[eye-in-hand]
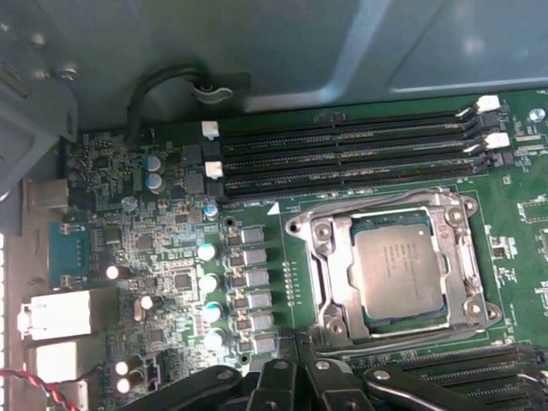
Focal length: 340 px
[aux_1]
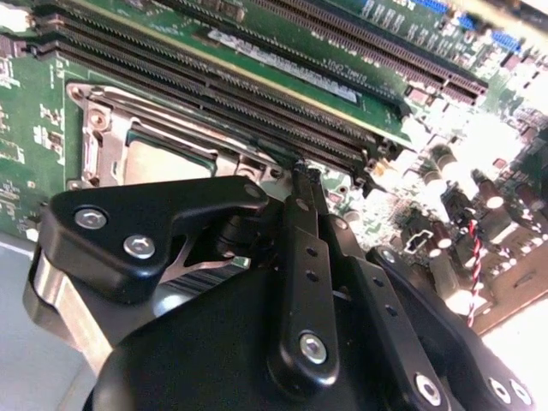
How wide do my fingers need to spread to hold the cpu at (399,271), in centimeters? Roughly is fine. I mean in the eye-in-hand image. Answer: 4 cm
